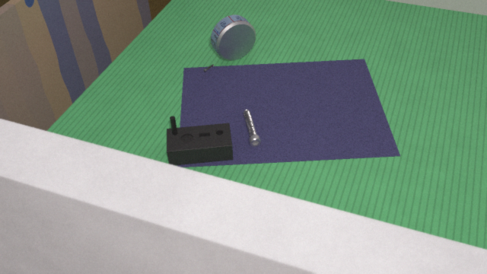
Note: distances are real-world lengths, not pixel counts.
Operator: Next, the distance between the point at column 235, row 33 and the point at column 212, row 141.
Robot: 10.4 in.
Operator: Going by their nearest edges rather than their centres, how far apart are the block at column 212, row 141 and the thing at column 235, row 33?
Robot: 8.0 in.
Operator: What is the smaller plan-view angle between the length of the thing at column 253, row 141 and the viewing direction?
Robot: 9°.
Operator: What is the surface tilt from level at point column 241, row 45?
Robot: 90°.
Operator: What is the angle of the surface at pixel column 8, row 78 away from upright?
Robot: 0°.
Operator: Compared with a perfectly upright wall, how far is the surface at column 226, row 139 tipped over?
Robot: 90°.
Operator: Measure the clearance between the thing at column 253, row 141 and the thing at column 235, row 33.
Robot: 6.3 in.
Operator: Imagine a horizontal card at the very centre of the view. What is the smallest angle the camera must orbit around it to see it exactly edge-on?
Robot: 43°.
